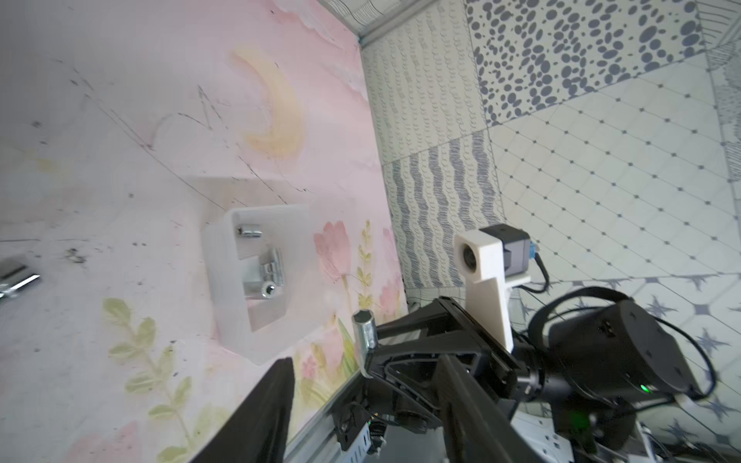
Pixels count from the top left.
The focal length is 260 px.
| distance from fingertips to the storage box at pixel (x=223, y=288) | 229mm |
